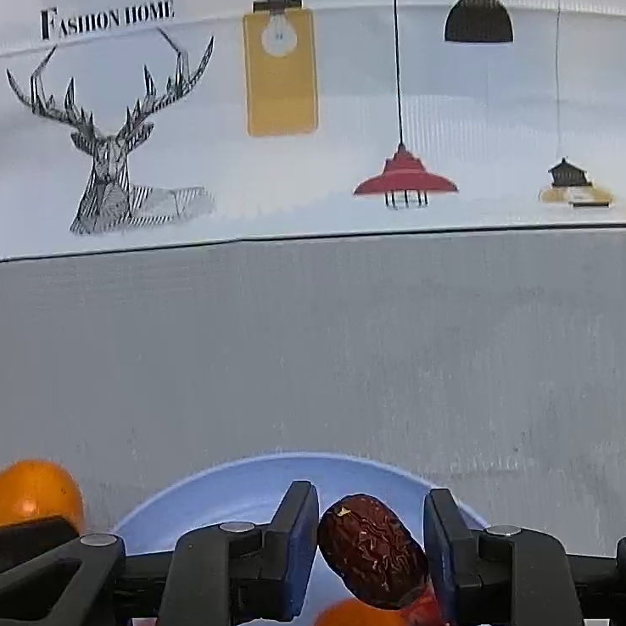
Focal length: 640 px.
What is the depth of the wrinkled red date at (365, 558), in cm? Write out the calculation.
Physical span ~ 1.7 cm
Opposite edges: (341, 579), (404, 527)
Span in pixels = sqrt((404 - 341)**2 + (579 - 527)**2) = 82 px
Depth = focal length * physical span / span in pixels = 640 * 1.7 / 82 = 13.3 cm
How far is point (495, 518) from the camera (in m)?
0.287
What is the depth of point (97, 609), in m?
0.073
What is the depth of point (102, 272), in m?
0.440
